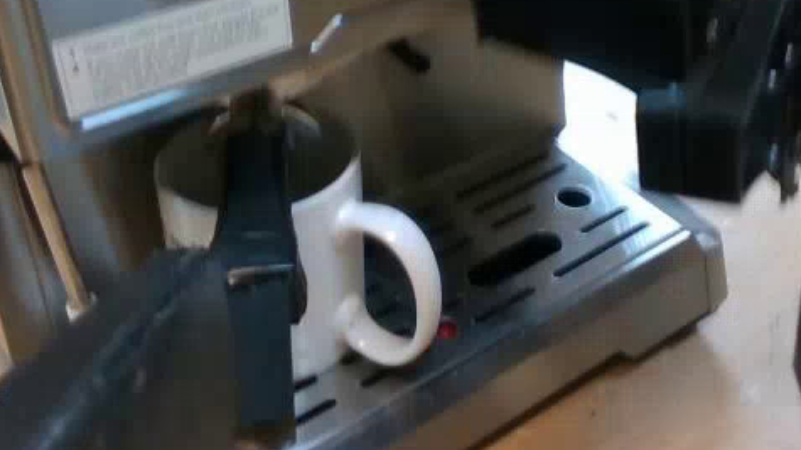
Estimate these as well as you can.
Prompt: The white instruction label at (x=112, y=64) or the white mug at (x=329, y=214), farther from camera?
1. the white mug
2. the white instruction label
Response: 1

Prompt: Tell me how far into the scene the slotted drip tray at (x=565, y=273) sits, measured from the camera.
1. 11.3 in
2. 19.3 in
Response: 2

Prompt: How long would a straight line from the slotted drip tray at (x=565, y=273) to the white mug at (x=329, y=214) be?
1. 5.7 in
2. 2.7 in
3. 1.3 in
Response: 1

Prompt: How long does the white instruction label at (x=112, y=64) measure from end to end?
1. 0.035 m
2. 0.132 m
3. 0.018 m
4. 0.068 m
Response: 4

